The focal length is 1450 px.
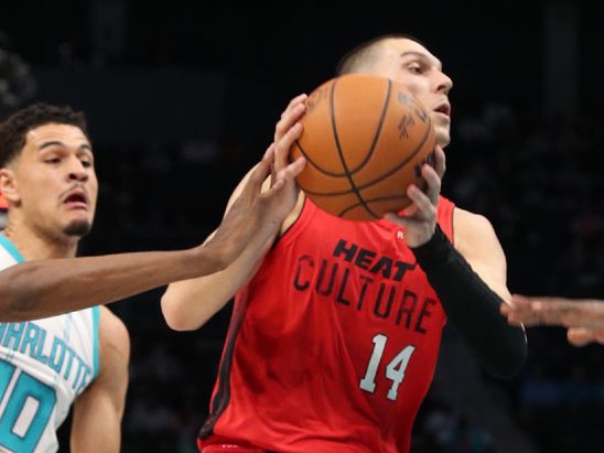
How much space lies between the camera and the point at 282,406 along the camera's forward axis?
422cm

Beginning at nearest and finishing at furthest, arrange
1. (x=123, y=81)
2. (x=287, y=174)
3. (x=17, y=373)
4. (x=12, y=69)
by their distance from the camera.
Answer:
1. (x=287, y=174)
2. (x=17, y=373)
3. (x=12, y=69)
4. (x=123, y=81)

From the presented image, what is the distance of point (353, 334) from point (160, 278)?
0.97 metres

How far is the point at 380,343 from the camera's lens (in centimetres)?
428

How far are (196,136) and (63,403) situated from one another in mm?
15189

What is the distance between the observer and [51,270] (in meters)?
3.48

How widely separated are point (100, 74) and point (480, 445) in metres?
7.51

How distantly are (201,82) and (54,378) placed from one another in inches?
605

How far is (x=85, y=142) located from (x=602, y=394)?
12036mm

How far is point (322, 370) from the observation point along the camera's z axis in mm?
4226

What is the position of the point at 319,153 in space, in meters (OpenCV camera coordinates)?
(0.04, -0.19, 3.81)

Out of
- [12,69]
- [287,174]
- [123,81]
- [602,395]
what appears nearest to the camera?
[287,174]

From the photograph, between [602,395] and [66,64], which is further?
[66,64]

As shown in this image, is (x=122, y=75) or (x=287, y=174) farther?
(x=122, y=75)

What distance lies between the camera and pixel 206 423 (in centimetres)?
433

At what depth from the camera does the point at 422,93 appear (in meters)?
4.43

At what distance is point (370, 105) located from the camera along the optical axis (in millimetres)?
3849

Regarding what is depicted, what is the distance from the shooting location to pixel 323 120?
382 centimetres

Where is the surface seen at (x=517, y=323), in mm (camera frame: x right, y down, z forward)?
(566, 255, 3816)

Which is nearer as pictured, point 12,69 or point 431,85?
point 431,85

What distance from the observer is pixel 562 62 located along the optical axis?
21.8 metres

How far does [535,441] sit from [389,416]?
12.2 m

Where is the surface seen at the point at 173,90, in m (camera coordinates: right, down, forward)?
(-1.77, -1.87, 20.10)
